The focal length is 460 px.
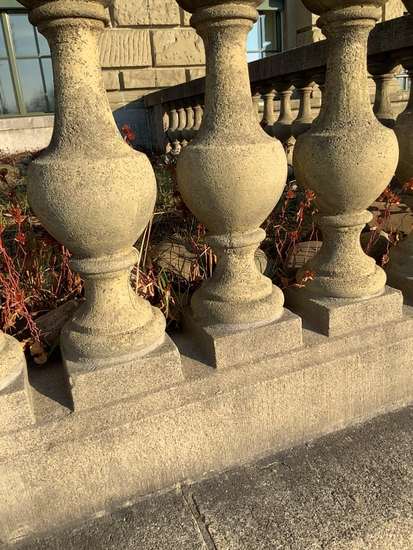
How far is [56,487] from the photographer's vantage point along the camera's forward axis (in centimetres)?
75

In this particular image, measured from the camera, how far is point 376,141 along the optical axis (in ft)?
2.83

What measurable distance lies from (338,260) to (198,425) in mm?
442

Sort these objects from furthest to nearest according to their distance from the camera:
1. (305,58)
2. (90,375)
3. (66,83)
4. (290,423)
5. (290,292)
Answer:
1. (305,58)
2. (290,292)
3. (290,423)
4. (90,375)
5. (66,83)

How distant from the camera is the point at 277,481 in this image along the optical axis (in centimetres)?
84

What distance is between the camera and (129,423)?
78cm

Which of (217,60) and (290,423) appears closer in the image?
(217,60)

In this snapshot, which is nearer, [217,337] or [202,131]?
[202,131]

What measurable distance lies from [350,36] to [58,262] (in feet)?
2.29

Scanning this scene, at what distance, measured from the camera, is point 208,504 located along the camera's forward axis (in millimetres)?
799

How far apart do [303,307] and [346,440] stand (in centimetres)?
28

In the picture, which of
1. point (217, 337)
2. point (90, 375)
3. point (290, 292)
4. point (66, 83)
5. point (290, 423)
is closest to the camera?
point (66, 83)

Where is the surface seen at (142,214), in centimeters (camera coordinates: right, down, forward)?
(-10, -9, 75)

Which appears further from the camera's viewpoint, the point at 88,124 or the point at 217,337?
the point at 217,337

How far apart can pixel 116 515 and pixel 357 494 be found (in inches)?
16.6

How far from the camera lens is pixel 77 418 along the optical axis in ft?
2.46

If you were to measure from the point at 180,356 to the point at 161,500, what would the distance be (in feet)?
0.83

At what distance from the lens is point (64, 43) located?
658 millimetres

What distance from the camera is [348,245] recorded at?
0.97m

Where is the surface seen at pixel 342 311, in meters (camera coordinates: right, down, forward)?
(0.28, 0.09, 0.95)

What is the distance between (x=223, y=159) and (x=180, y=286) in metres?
0.35

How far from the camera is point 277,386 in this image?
0.88m

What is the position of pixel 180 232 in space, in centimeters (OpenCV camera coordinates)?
(-5, -8, 100)
